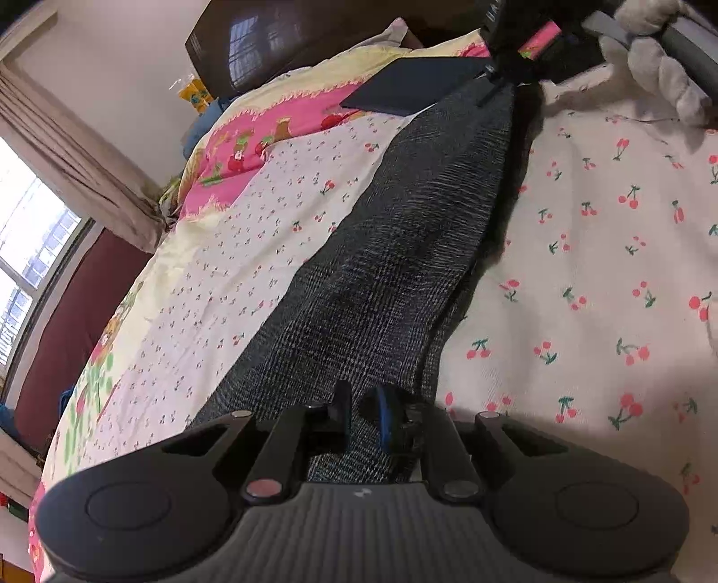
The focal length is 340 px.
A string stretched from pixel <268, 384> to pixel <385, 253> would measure 3.6 in.
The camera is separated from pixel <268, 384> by 6.3 in.
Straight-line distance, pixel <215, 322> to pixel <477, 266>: 12.0 in.
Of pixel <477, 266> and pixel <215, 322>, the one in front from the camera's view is pixel <477, 266>.
